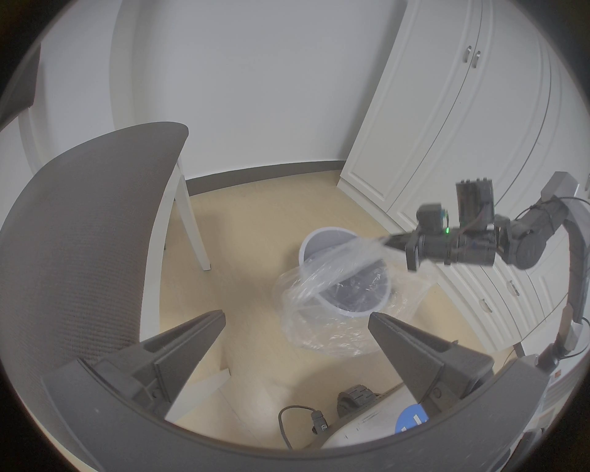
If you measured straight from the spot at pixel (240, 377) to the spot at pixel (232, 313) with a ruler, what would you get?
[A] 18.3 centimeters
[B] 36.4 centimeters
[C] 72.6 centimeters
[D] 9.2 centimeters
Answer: A
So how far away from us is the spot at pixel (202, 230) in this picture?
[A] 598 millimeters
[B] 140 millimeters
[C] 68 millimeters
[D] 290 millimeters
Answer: A
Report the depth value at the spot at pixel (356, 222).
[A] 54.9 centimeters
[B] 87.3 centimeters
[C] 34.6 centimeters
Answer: B
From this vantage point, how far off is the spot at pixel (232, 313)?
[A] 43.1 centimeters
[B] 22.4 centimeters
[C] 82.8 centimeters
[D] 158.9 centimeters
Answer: A
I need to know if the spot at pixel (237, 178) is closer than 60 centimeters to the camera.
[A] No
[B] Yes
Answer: A
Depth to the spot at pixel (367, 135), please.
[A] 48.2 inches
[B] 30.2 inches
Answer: B
